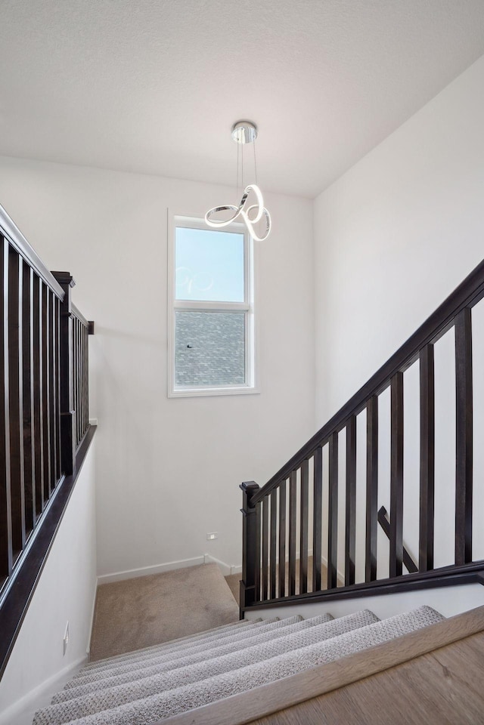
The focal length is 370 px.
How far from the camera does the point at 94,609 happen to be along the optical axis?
9.16 ft

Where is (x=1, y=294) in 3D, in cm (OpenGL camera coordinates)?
(-52, 15, -81)

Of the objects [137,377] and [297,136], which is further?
[137,377]

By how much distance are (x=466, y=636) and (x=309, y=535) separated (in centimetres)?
324

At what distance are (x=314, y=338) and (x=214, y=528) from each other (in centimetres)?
206

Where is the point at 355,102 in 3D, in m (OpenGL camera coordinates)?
(0.72, 1.66, -2.36)

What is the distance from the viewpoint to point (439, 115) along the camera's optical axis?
2.29 meters

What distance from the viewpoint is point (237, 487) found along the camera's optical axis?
351cm

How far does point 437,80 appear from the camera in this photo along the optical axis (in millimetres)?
2176

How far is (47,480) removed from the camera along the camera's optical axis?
1.36 metres

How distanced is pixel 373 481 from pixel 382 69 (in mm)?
2248

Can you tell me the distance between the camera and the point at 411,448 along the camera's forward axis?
2488 millimetres

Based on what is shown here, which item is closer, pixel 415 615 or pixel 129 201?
pixel 415 615

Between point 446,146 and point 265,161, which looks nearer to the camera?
point 446,146

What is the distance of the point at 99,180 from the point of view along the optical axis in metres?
3.13

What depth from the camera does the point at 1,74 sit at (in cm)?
209

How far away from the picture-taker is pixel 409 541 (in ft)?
8.33

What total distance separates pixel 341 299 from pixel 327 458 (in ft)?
5.05

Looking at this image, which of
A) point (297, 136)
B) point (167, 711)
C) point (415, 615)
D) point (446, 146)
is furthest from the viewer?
point (297, 136)

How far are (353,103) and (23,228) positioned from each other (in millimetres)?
2584

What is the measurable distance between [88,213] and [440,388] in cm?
298

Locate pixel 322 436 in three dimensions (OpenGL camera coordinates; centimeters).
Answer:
(33, -31, -153)

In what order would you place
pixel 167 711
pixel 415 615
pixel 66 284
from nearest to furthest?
pixel 167 711 → pixel 415 615 → pixel 66 284
